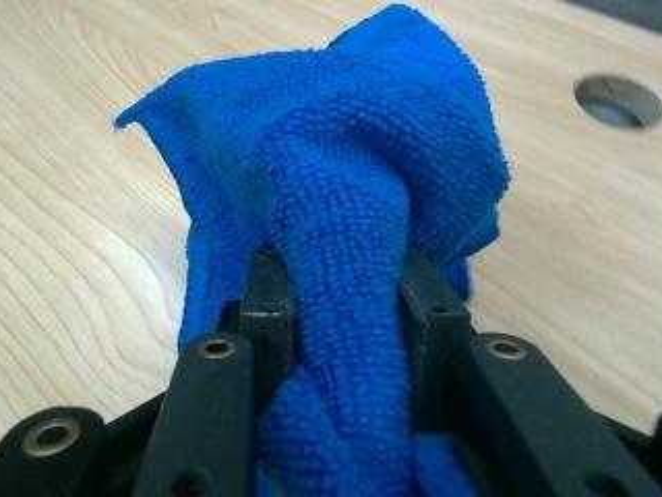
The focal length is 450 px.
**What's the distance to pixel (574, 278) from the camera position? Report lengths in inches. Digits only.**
8.3

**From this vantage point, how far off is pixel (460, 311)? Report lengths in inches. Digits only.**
3.0

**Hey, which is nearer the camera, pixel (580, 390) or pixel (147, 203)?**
pixel (580, 390)

